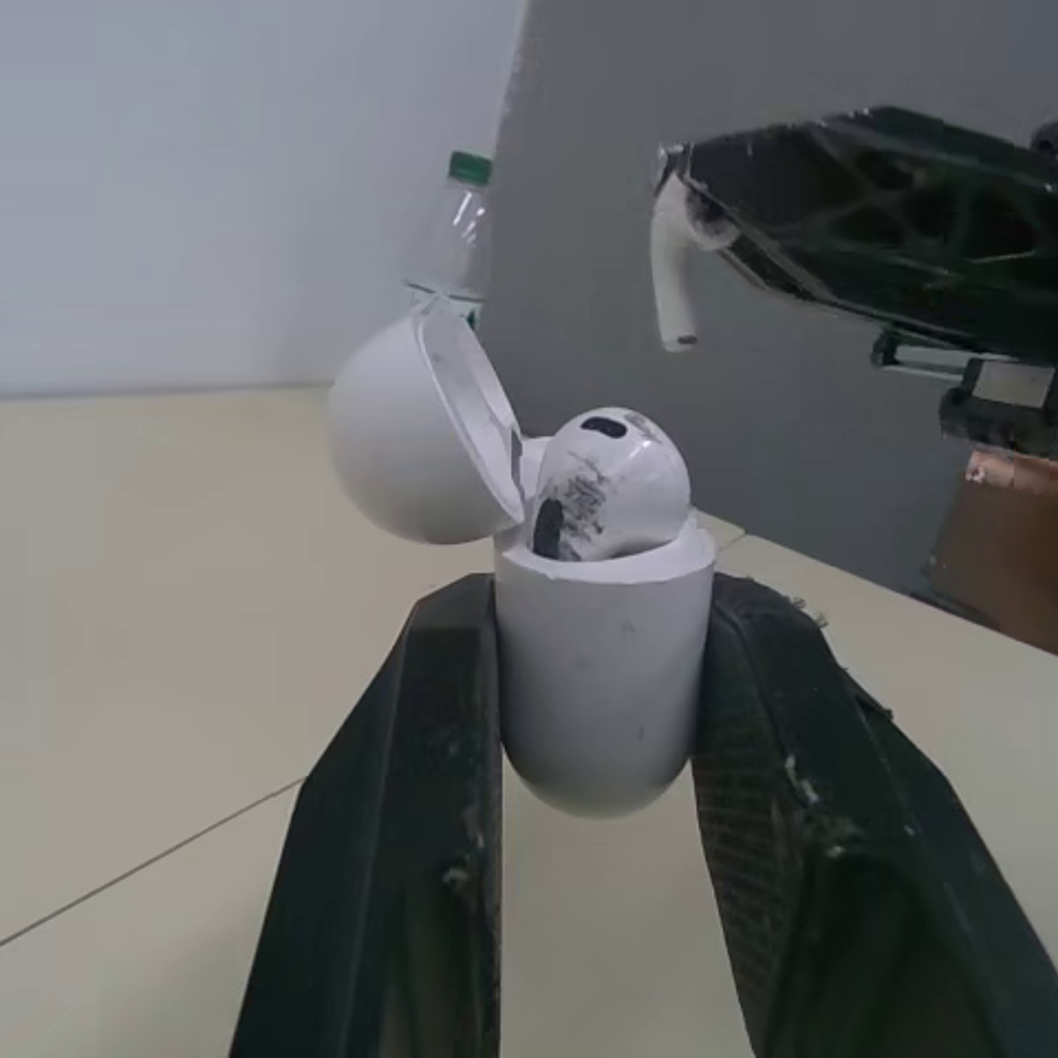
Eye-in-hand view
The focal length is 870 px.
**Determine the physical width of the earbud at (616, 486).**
0.5 inches

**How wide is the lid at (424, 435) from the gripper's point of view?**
0.7 inches

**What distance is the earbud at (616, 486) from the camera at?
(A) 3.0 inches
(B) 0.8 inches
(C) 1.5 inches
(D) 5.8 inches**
A

